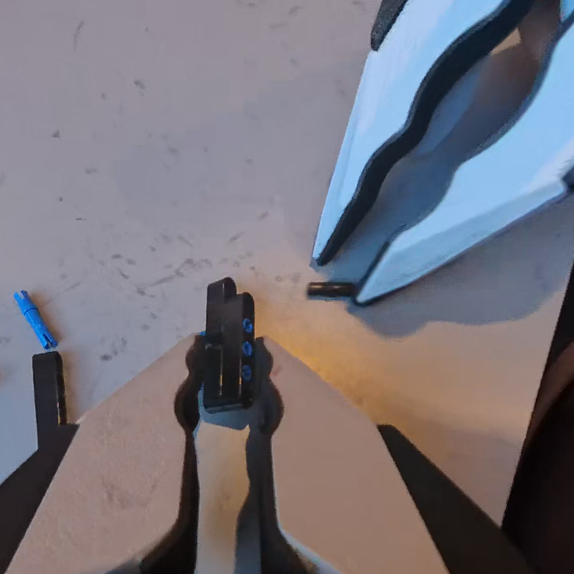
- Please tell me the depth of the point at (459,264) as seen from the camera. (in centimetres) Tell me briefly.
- Roughly 18.3 cm.
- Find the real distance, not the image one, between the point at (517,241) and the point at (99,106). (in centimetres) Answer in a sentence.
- It comes to 18.1 cm.
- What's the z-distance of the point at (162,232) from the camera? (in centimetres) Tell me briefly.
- Around 17.7 cm.
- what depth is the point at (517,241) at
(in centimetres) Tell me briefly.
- Depth: 19.0 cm.
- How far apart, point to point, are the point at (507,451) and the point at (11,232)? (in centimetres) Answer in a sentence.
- It's about 20.0 cm.
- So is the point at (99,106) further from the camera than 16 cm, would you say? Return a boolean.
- True
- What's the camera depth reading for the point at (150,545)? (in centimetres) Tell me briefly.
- 6.0 cm, roughly.
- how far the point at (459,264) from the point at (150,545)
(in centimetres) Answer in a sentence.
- That's roughly 15.6 cm.
